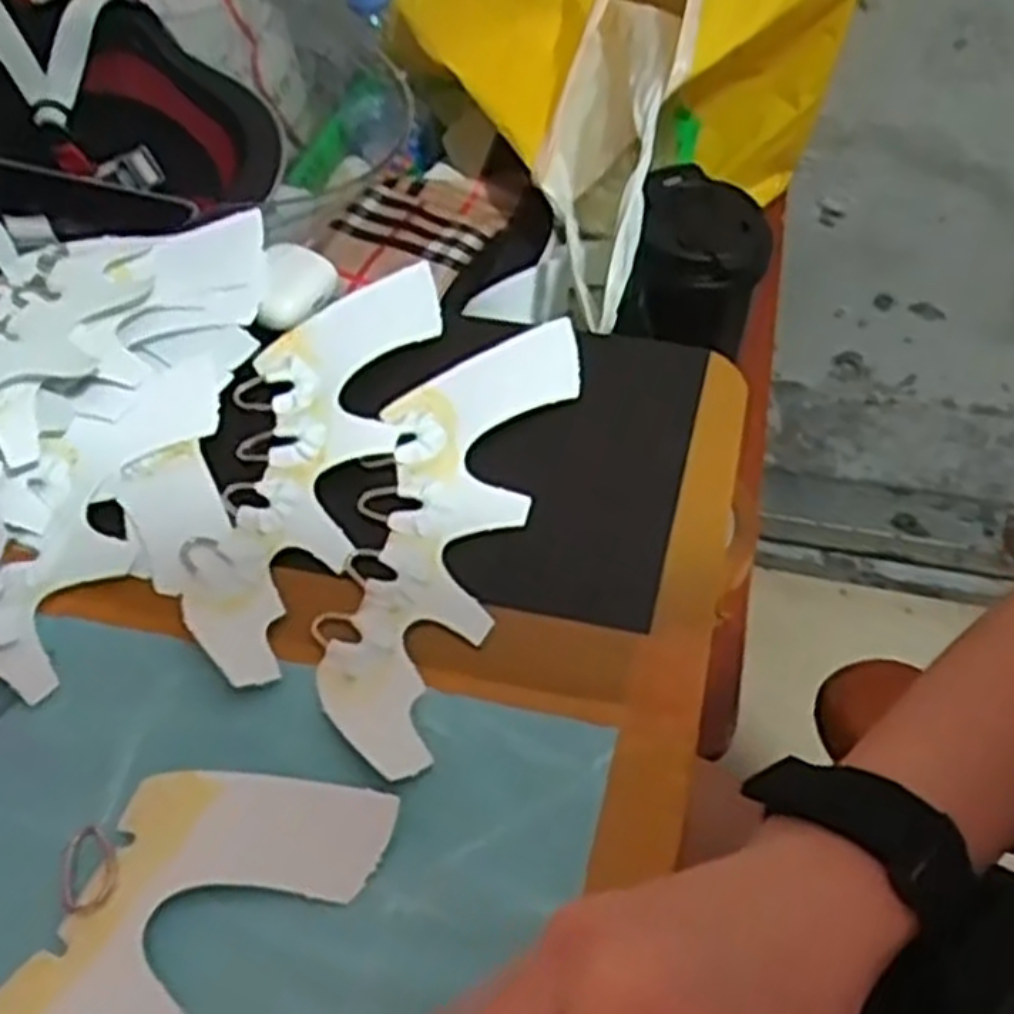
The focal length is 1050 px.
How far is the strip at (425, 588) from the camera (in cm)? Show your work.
Opposite edges: (558, 319), (384, 780)
Real size ≈ 21.7 cm
Apparent size = √((558 − 384)² + (780 − 319)²) = 493 px
Depth = focal length × real size ÷ apparent size = 1050 × 21.7 ÷ 493 = 46.2 cm
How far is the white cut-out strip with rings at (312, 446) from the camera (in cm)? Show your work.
Opposite edges: (409, 266), (240, 689)
Real size ≈ 20.8 cm
Apparent size = √((409 − 240)² + (689 − 266)²) = 456 px
Depth = focal length × real size ÷ apparent size = 1050 × 20.8 ÷ 456 = 47.9 cm
